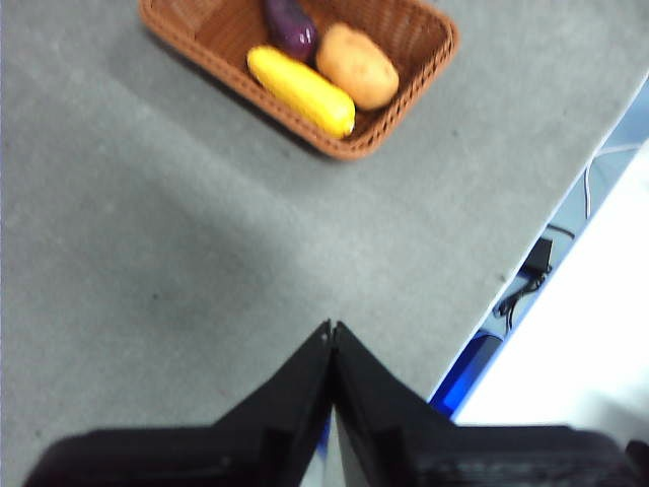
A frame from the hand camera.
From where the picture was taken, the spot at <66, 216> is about 18 inches away.
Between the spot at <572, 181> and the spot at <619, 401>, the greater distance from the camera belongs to the spot at <572, 181>.
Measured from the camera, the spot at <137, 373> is 16 inches away.
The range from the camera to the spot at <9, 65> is 21 inches.
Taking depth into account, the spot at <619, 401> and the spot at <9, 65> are 29 inches apart.
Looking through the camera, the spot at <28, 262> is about 18 inches away.
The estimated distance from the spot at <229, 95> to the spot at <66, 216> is 8 inches.
